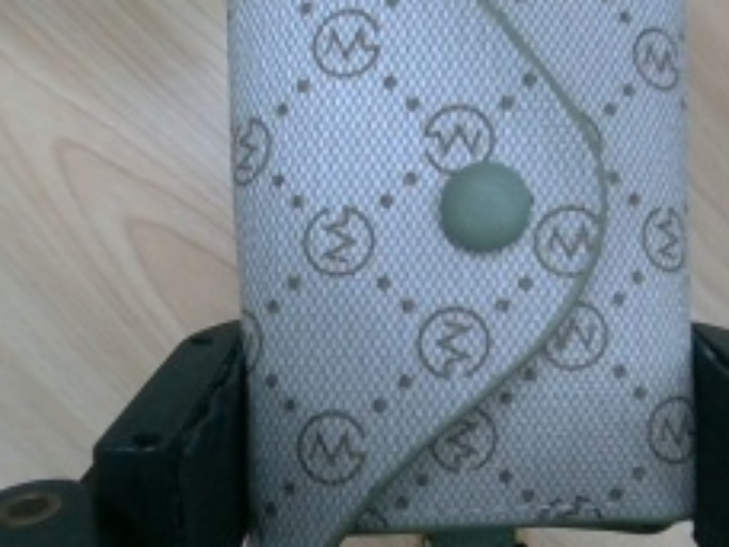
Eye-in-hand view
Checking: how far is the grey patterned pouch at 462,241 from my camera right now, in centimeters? 8.1cm
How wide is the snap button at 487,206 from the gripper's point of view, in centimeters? 1.1cm
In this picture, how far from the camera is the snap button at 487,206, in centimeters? 8.0cm
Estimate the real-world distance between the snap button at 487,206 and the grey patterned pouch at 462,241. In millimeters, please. 5mm
